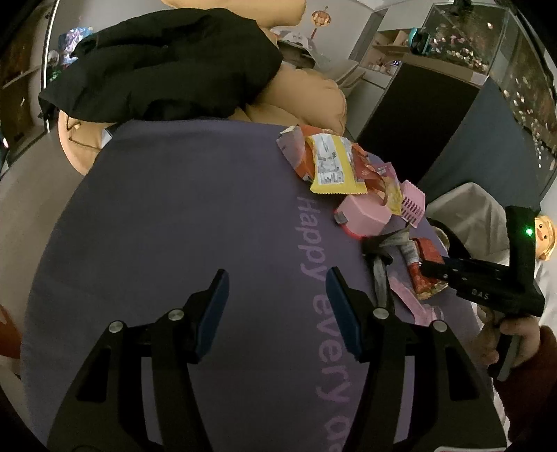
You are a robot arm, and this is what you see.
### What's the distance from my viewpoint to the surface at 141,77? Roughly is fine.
The distance between the lens and the surface at 141,77 is 24cm.

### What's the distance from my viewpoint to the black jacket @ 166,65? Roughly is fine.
The distance between the lens and the black jacket @ 166,65 is 27cm.

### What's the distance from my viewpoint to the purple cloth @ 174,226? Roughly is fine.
The distance between the lens and the purple cloth @ 174,226 is 18cm.

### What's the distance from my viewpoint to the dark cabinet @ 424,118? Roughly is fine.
The distance between the lens and the dark cabinet @ 424,118 is 46cm.

